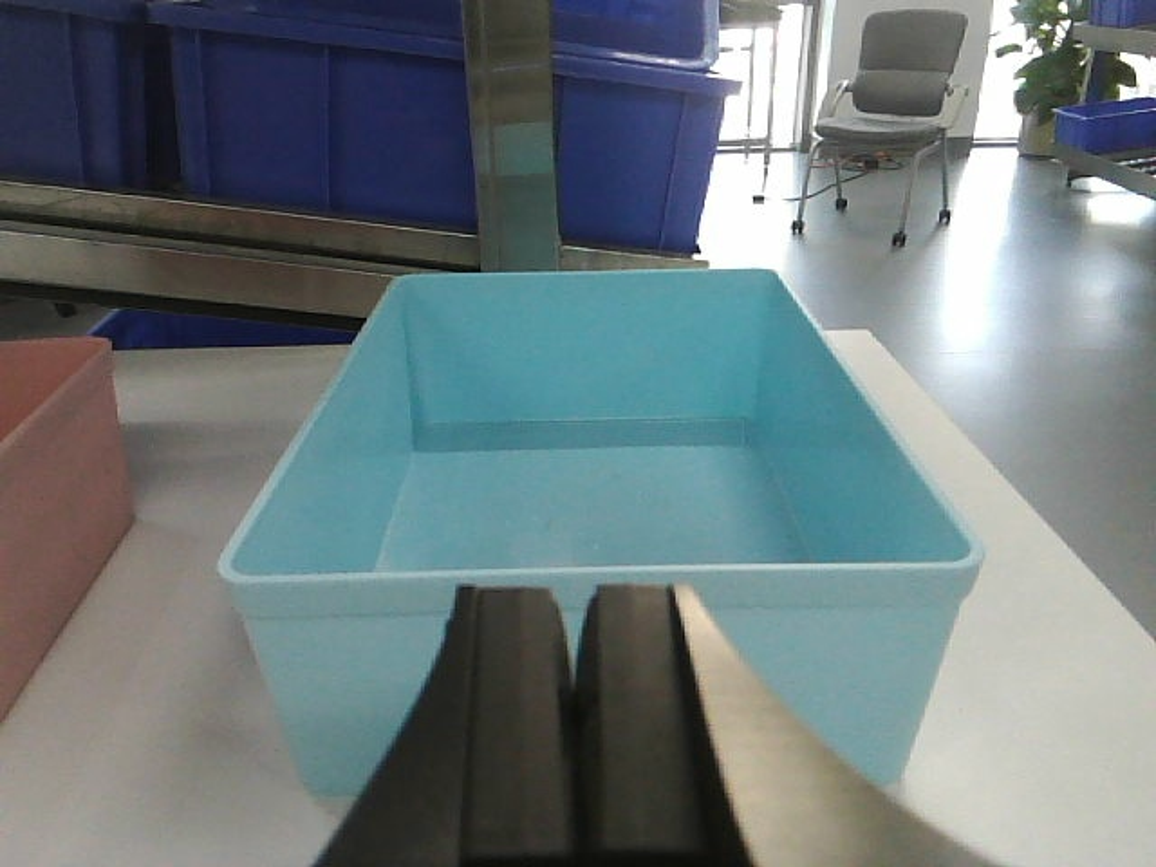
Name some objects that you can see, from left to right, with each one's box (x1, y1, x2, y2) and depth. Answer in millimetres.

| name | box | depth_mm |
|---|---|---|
| dark blue plastic bin | [0, 0, 177, 188] | 734 |
| metal shelving rack | [0, 0, 706, 323] | 718 |
| brown box | [0, 338, 132, 719] | 419 |
| dark blue plastic bin | [150, 4, 739, 253] | 748 |
| light blue plastic bin | [220, 271, 981, 795] | 581 |

